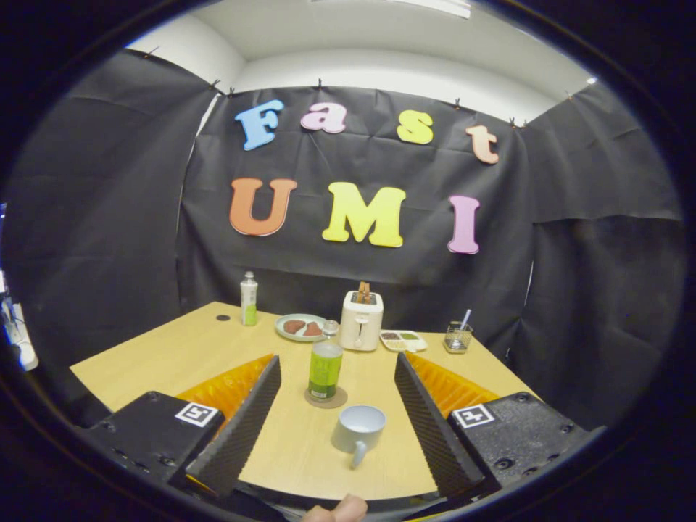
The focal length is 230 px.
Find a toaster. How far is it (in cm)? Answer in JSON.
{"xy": [361, 320], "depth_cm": 66.4}
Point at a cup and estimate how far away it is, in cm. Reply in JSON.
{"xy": [359, 428], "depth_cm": 24.5}
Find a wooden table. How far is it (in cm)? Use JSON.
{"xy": [163, 362], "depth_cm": 39.8}
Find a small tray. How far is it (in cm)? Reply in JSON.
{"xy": [403, 340], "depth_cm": 74.4}
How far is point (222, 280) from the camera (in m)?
0.979
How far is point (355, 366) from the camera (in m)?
0.579
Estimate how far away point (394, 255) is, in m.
0.982
